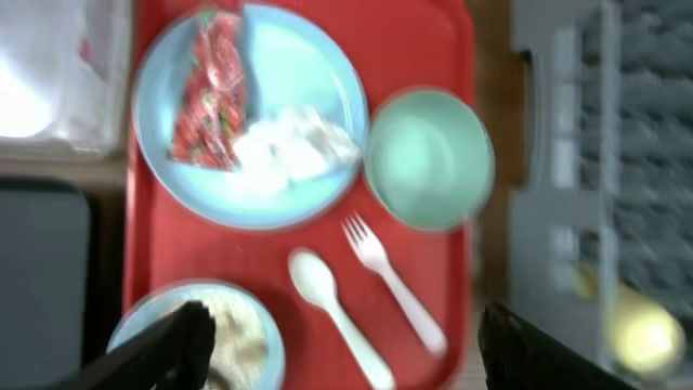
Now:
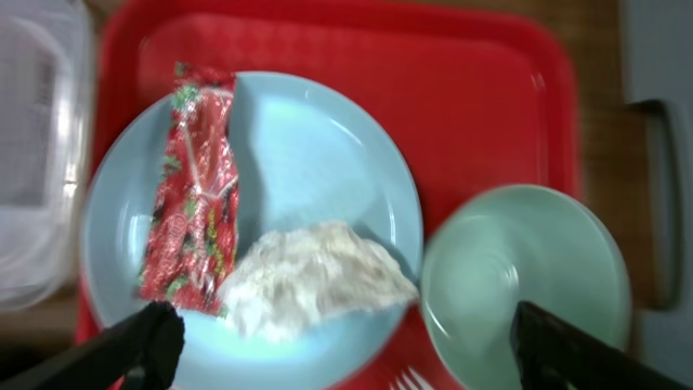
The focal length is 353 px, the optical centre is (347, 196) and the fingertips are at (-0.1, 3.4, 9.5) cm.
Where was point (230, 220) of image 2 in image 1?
[237, 105]
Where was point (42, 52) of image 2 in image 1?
out of view
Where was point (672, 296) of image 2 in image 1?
[526, 178]
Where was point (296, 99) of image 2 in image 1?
[282, 25]
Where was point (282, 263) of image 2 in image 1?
[273, 131]
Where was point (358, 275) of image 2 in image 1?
[325, 139]
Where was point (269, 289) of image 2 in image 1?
[264, 147]
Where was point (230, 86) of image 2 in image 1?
[238, 12]
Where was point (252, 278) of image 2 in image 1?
[255, 139]
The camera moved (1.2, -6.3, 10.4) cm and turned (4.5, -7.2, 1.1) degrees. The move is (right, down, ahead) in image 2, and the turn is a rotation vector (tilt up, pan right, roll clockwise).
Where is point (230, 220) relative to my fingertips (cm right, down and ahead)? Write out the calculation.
In image 1: (237, 105)
Lens distortion: small
Corrected for the turn = (237, 105) rotated by (-4.5, 7.2, -1.1) degrees = (284, 138)
Disparity in y = 138 − 220 = -82 px
Pixels from centre = 138 − 196 = -58 px
Depth = (focal length × move down − pixels from centre × move ahead) ÷ disparity = (353 × (-6.3) − (-58) × 10.4) ÷ (-82) = (-2223.9 − (-603.2)) ÷ (-82) = -1620.7 ÷ (-82) = 19.8 cm
Right of the camera = (x − centre x) × depth ÷ focal length = (230 − 347) × 19.8 ÷ 353 = -6.6 cm
Down from the camera = (y − centre y) × depth ÷ focal length = (220 − 196) × 19.8 ÷ 353 = 1.3 cm
Offset = (right, down, depth) − fingertips = (-6.6, 1.3, 19.8) − (-0.1, 3.4, 9.5) = (-6.5, -2.1, 10.3) cm
Would closing now pinch that exact spot? no
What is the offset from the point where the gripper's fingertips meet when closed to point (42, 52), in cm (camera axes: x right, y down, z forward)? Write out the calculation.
In image 1: out of view, so can't triangulate
Depth ≈ 17.1 cm
Right of the camera ≈ -15.0 cm
Down from the camera ≈ -7.1 cm
Offset = (right, down, depth) − fingertips = (-15.0, -7.1, 17.1) − (-0.1, 3.4, 9.5) = (-14.9, -10.5, 7.6) cm
Would closing now pinch that exact spot? no
